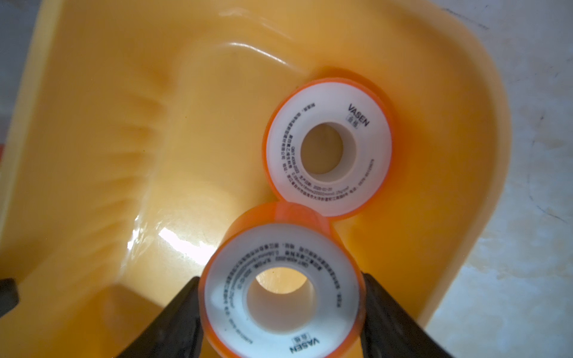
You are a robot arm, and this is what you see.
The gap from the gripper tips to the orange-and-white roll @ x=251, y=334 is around 2.4 centimetres.
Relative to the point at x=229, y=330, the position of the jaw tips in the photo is higher.
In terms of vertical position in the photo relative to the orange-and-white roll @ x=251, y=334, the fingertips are further up.
